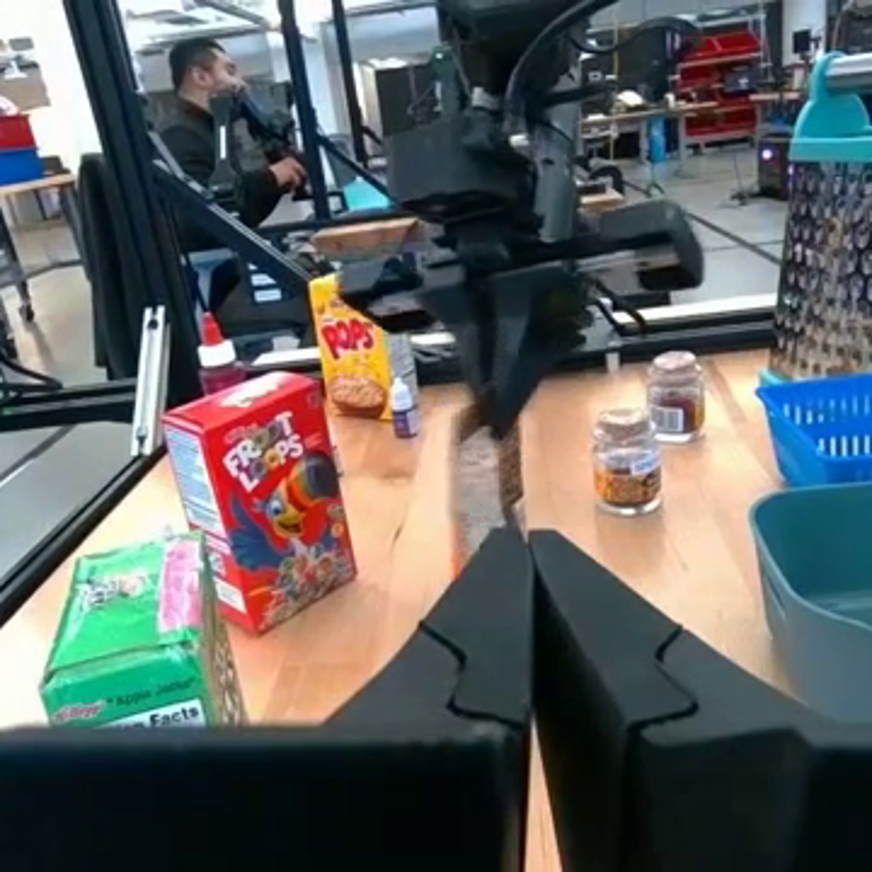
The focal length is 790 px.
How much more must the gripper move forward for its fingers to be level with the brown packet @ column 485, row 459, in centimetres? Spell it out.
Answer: Twenty-five centimetres.
